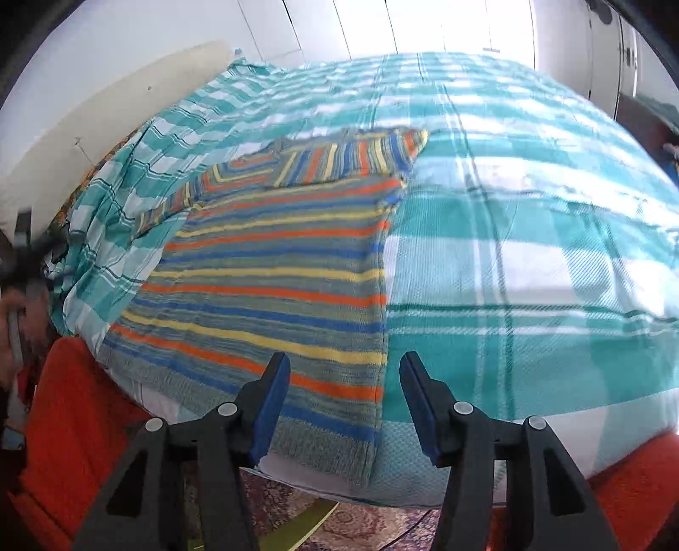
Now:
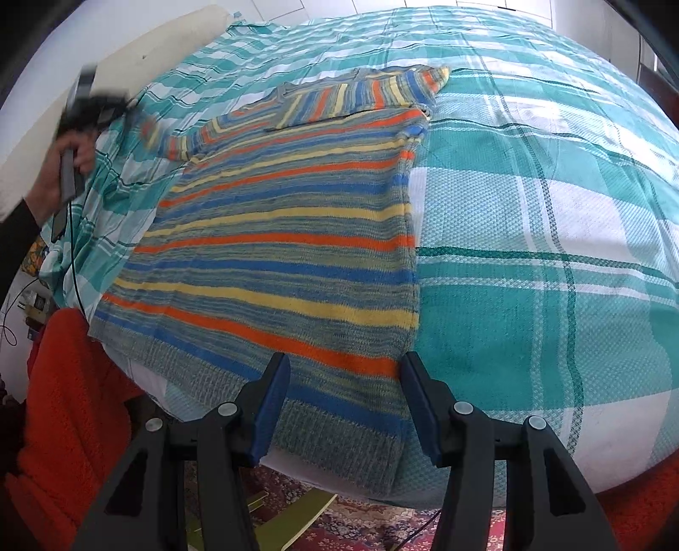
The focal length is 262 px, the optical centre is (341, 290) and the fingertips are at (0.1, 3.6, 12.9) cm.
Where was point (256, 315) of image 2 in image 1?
[262, 355]
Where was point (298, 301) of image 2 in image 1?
[295, 344]
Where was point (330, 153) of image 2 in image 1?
[320, 218]
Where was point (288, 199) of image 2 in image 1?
[286, 259]
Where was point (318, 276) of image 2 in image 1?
[311, 325]
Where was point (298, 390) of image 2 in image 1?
[297, 411]
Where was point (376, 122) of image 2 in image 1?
[360, 189]
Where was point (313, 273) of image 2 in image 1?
[307, 323]
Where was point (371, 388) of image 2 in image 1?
[352, 408]
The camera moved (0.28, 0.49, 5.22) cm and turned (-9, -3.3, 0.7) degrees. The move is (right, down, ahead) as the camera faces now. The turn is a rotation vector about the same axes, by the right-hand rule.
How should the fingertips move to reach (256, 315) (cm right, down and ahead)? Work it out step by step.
Match in image 1: (262, 355)
Lens distortion: too large to triangulate
Estimated depth ≈ 17.3 cm
Right of the camera ≈ -5.9 cm
Down from the camera ≈ 1.8 cm
Offset = (right, down, depth) − fingertips = (-5.9, 1.8, 17.3) − (0.1, 3.6, 12.9) = (-6.0, -1.8, 4.4) cm
Between the fingers? no
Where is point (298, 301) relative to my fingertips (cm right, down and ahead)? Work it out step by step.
Match in image 1: (295, 344)
Lens distortion: too large to triangulate
Estimated depth ≈ 16.7 cm
Right of the camera = (x − centre x) × depth / focal length = (298 − 341) × 16.7 / 262 = -2.7 cm
Down from the camera = (y − centre y) × depth / focal length = (301 − 290) × 16.7 / 262 = 0.7 cm
Offset = (right, down, depth) − fingertips = (-2.7, 0.7, 16.7) − (0.1, 3.6, 12.9) = (-2.8, -2.9, 3.8) cm
Between the fingers? no
